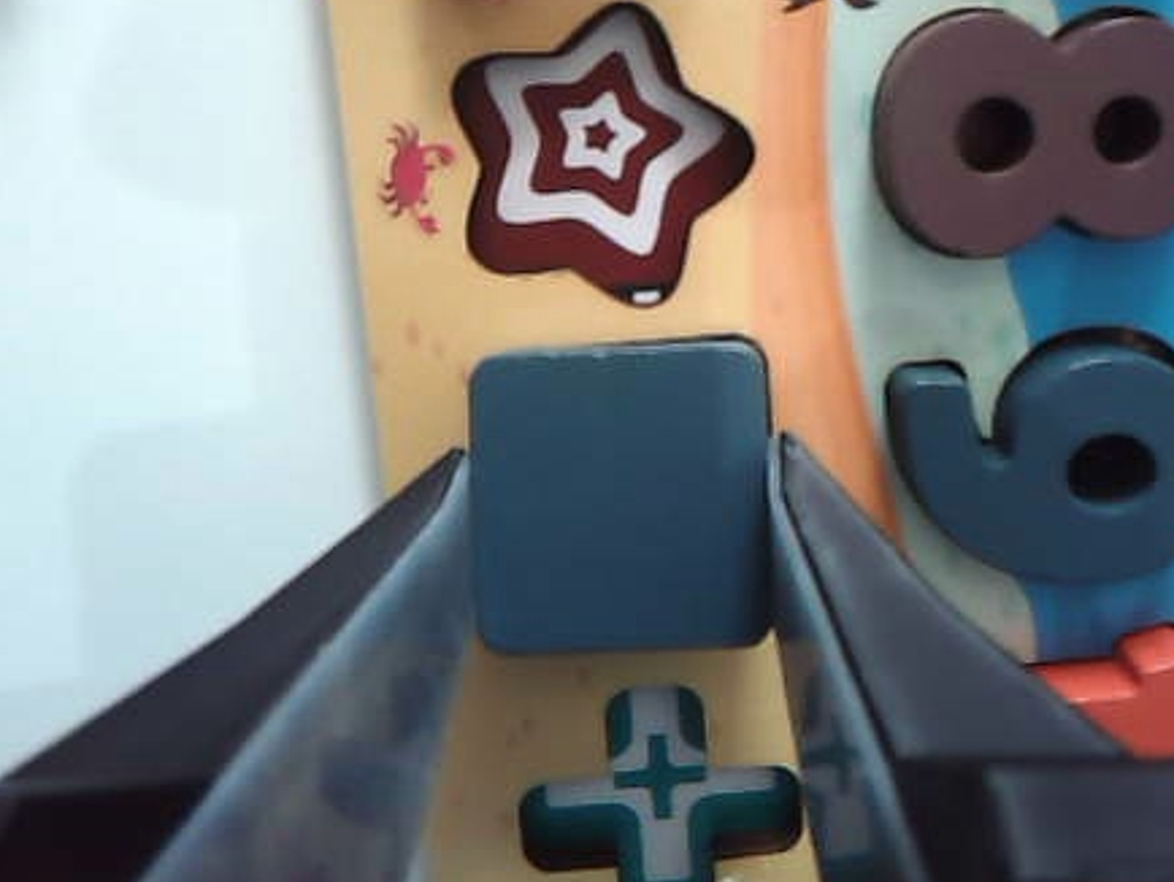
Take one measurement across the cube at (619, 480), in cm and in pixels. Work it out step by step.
Actual span ≈ 3.2 cm
Opposite edges: (617, 345), (622, 651)
Span in the image = sqrt((622 - 617)^2 + (651 - 345)^2) = 306 px
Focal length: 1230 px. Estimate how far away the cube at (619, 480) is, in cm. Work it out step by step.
Depth = focal length * actual span / span in the image = 1230 * 3.2 / 306 = 12.9 cm
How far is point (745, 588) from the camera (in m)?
0.13
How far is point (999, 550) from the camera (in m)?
0.14
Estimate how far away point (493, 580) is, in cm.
12.8
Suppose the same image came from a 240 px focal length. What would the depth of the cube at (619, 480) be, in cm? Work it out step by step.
Depth = focal length * actual span / span in the image = 240 * 3.2 / 306 = 2.5 cm
